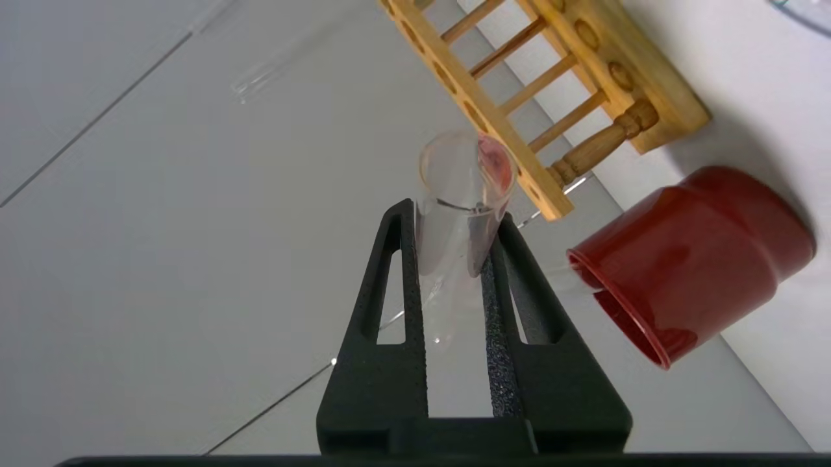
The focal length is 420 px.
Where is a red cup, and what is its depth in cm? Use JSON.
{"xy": [691, 260], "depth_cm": 20.5}
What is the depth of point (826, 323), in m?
0.243
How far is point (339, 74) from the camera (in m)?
0.461
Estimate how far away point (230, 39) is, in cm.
47.7
